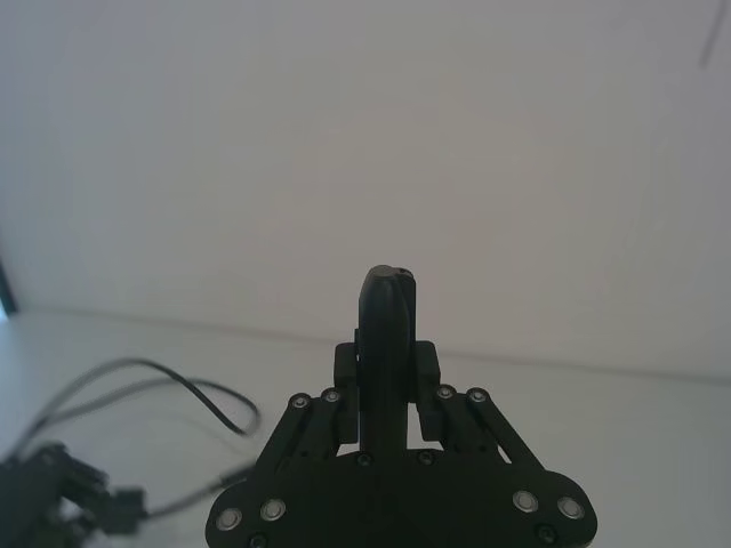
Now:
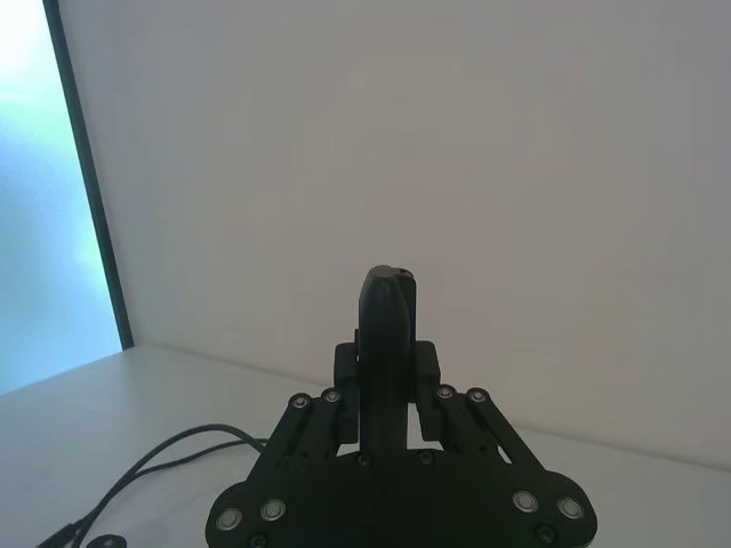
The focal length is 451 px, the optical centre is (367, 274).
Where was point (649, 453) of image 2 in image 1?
[483, 359]
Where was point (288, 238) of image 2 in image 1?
[181, 196]
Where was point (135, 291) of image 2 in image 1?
[16, 253]
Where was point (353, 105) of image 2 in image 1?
[236, 72]
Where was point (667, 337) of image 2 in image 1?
[494, 270]
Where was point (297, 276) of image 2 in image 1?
[192, 232]
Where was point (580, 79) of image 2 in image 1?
[426, 63]
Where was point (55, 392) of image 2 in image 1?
out of view
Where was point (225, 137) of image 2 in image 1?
[108, 96]
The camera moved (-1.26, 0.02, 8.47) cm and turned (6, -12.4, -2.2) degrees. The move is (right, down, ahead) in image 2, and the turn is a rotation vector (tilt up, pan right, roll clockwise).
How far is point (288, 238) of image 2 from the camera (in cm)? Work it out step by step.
In image 1: (181, 196)
Lens distortion: small
Without the rotation = (181, 196) rotated by (-6, 12.4, 2.2) degrees = (291, 243)
Shift in y = 243 - 238 = 5 px, too small to triangulate
Estimated depth ≈ 60.6 cm
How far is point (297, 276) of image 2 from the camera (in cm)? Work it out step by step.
In image 1: (192, 232)
Lens distortion: small
Without the rotation = (192, 232) rotated by (-6, 12.4, 2.2) degrees = (298, 276)
Shift in x = 298 - 297 = 1 px, too small to triangulate
Estimated depth ≈ 61.8 cm
